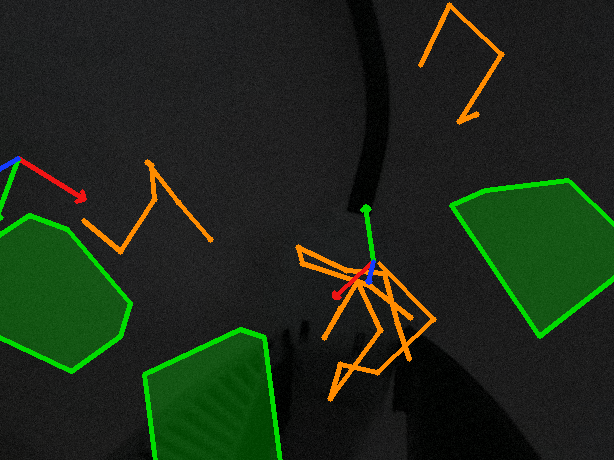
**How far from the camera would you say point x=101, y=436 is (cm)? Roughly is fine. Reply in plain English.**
The distance between the lens and point x=101, y=436 is 14 centimetres.

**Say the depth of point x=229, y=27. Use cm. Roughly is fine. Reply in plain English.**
Point x=229, y=27 lies at roughly 9 centimetres from the camera.

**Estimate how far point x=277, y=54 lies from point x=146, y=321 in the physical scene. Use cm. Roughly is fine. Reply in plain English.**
The real-world distance between point x=146, y=321 and point x=277, y=54 is approximately 7 centimetres.

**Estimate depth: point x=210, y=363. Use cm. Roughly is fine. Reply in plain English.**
Point x=210, y=363 has a depth from the camera of 13 centimetres.

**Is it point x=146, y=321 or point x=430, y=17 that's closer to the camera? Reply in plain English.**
Comparing point x=146, y=321 and point x=430, y=17, the smaller distance from the camera belongs to point x=430, y=17.

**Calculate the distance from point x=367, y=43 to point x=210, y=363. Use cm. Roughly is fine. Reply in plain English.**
distance from point x=367, y=43 to point x=210, y=363 is roughly 8 centimetres

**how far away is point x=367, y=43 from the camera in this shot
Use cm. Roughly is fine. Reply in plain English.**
From the lens, point x=367, y=43 is about 9 centimetres away.

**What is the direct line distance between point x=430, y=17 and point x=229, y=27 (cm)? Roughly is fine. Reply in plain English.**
The 3D distance between point x=430, y=17 and point x=229, y=27 comes to 3 centimetres.

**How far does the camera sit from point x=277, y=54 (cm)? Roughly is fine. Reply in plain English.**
Point x=277, y=54 lies at roughly 9 centimetres from the camera.

